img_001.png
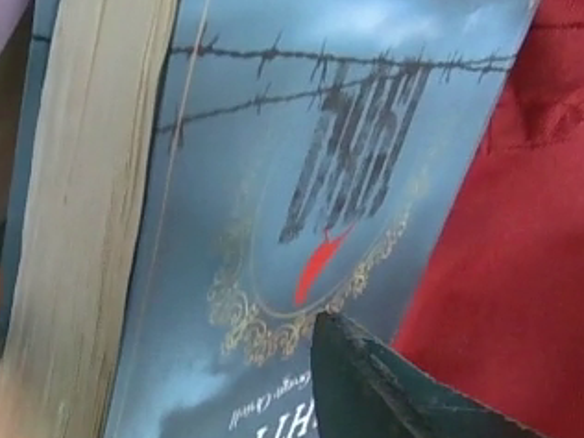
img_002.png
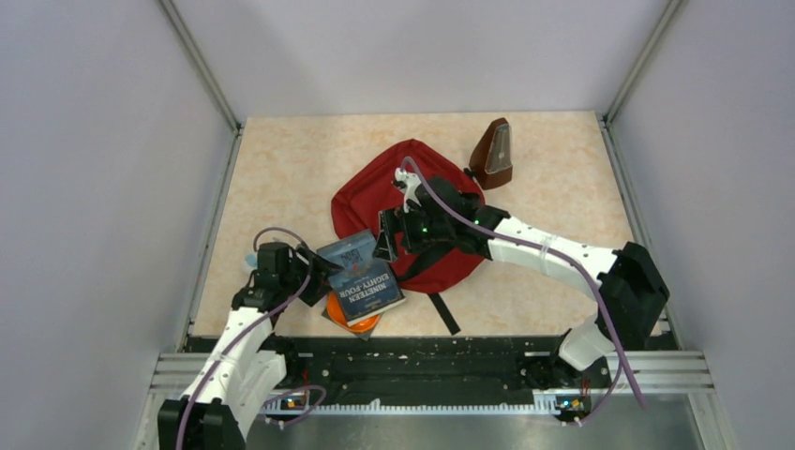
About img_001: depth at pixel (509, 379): 296 mm
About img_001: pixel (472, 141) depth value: 230 mm
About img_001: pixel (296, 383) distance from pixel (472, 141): 82 mm
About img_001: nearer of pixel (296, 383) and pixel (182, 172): Pixel (182, 172)
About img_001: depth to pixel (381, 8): 156 mm
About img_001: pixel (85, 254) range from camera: 121 mm
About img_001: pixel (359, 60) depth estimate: 158 mm
